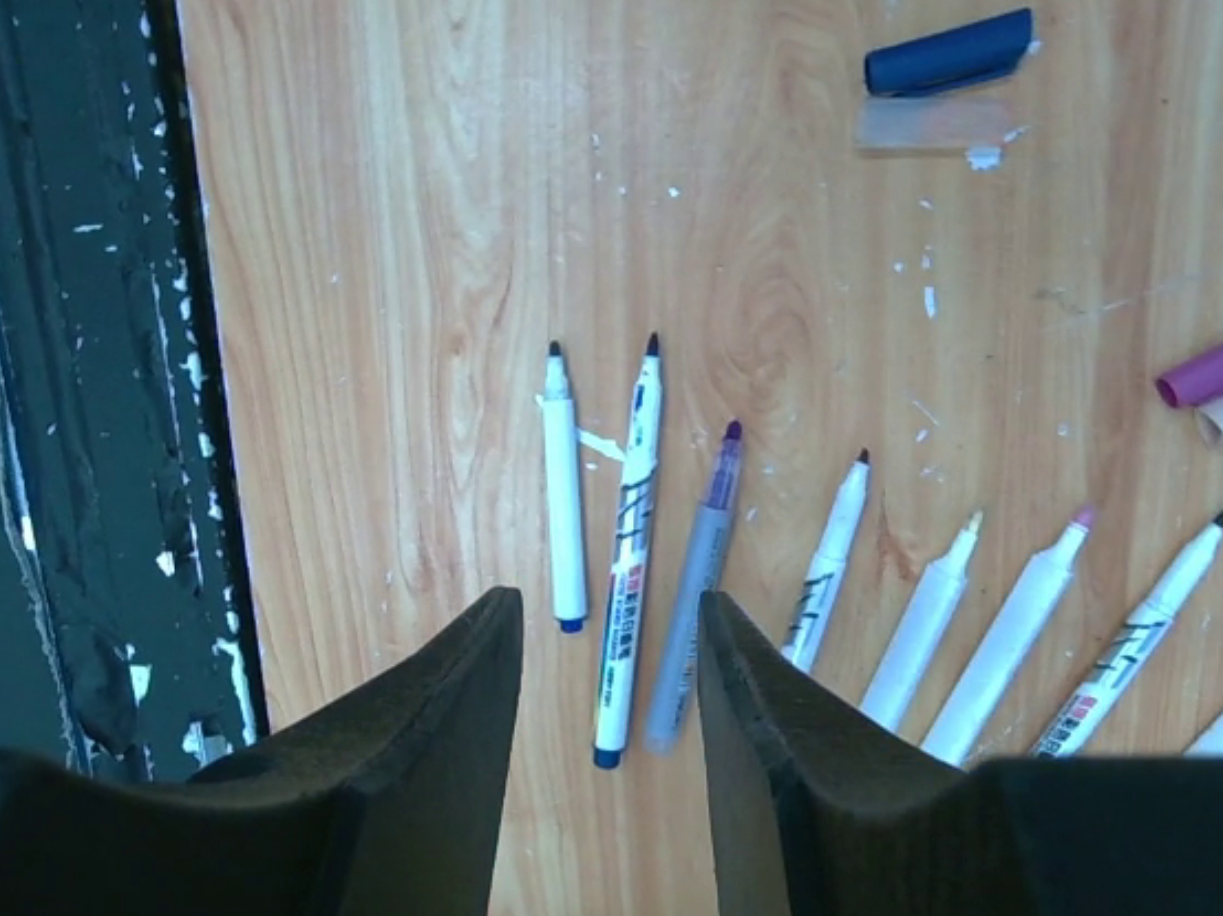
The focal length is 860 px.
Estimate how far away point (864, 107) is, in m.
0.229
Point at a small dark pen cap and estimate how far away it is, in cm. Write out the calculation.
Location: (983, 51)
Edge pixels: (866, 84), (1031, 37)
Apparent size = √((1031 − 866)² + (84 − 37)²) = 172 px
Actual size ≈ 4.2 cm
Distance from the camera = focal length × actual size ÷ apparent size = 860 × 4.2 ÷ 172 = 21.0 cm
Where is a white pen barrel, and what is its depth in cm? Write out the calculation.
Location: (559, 427)
Edge pixels: (558, 401), (571, 628)
Apparent size = √((571 − 558)² + (628 − 401)²) = 227 px
Actual size ≈ 6.9 cm
Distance from the camera = focal length × actual size ÷ apparent size = 860 × 6.9 ÷ 227 = 26.1 cm
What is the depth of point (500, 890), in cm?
29.3
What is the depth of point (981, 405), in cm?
24.8
